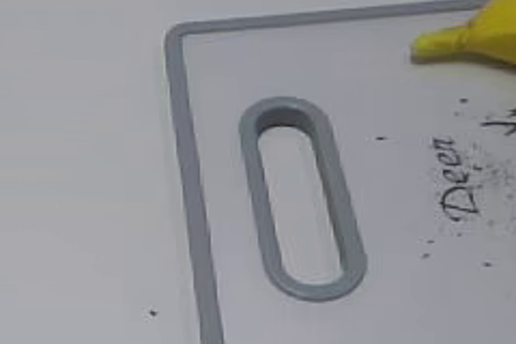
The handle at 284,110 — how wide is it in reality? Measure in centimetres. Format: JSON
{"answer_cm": 3.9}
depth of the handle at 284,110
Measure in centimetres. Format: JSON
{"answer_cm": 46.9}
